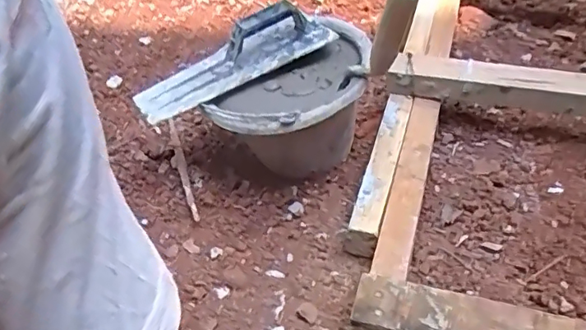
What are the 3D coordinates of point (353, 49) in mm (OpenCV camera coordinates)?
(93, -177, 834)

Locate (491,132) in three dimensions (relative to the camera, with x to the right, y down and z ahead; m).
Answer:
(0.330, -0.055, 0.897)

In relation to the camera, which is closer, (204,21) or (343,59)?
(343,59)

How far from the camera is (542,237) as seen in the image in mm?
723

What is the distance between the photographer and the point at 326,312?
680mm

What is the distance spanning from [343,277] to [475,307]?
0.21m

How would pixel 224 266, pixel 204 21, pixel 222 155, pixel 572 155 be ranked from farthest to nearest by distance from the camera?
pixel 204 21
pixel 222 155
pixel 572 155
pixel 224 266

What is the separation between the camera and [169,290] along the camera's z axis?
12.24 inches

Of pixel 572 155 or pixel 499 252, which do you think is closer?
pixel 499 252

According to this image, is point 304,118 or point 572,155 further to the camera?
point 572,155

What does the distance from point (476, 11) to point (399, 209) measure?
707 mm

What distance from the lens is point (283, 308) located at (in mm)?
695

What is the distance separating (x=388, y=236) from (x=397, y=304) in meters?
0.14

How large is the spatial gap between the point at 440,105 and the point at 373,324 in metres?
0.45

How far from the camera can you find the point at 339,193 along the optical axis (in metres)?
0.83

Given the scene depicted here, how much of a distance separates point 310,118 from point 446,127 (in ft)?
0.97

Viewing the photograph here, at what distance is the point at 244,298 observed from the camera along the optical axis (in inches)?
27.87

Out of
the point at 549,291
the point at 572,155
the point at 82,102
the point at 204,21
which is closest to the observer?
the point at 82,102

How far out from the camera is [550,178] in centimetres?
79.6

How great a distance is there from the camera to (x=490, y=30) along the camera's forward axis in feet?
3.86

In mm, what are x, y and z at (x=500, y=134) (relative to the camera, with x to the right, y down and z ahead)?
(341, -50, 889)

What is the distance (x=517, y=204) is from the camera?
77.2 cm

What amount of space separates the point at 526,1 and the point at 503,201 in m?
0.71
